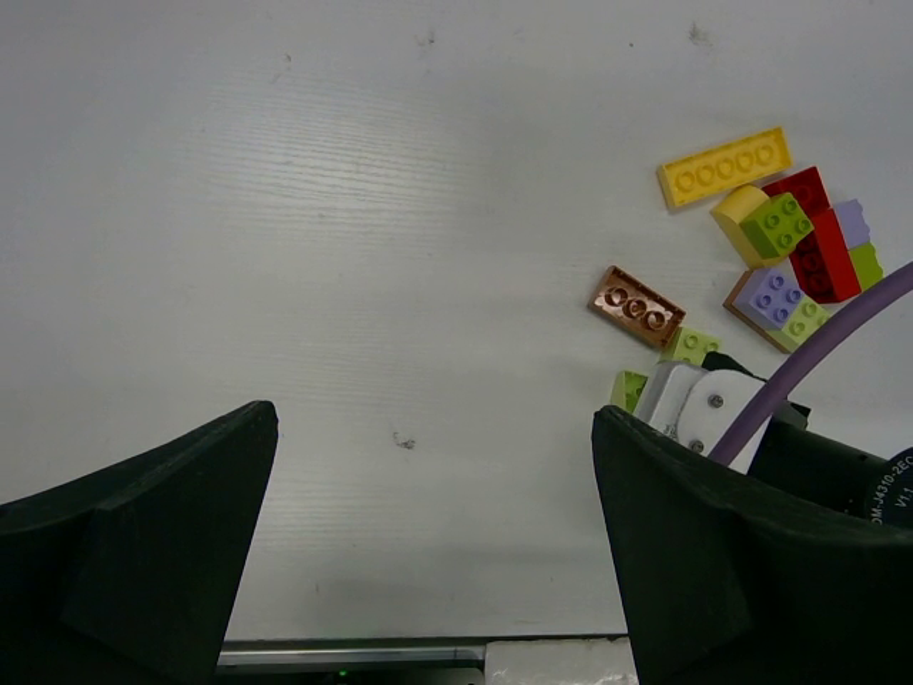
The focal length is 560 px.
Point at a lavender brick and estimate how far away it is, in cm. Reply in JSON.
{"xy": [768, 298], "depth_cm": 37.5}
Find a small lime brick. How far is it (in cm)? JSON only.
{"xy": [689, 346], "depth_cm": 37.8}
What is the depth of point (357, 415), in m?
0.373
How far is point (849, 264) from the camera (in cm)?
38.0
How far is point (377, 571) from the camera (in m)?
0.379
